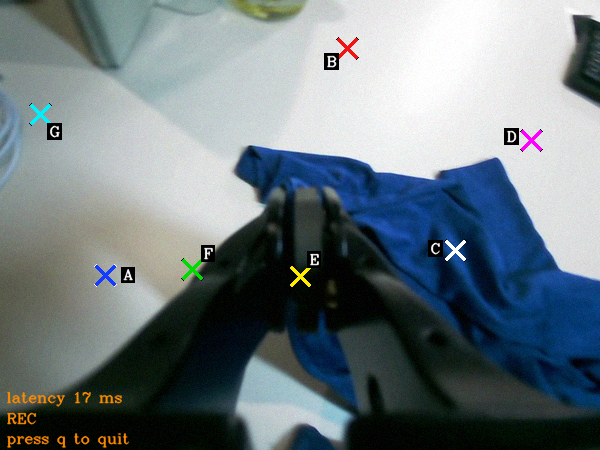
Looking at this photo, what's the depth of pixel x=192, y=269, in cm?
27.5
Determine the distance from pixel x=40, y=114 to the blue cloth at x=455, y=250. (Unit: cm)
39.5
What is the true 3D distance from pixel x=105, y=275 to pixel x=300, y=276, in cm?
22.9
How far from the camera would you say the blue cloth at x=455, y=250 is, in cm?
29.8
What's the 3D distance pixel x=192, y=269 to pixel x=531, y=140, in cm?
37.3
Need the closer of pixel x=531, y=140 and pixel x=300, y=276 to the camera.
pixel x=300, y=276
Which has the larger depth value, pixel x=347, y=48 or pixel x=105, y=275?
pixel x=347, y=48
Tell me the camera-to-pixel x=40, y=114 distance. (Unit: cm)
31.0
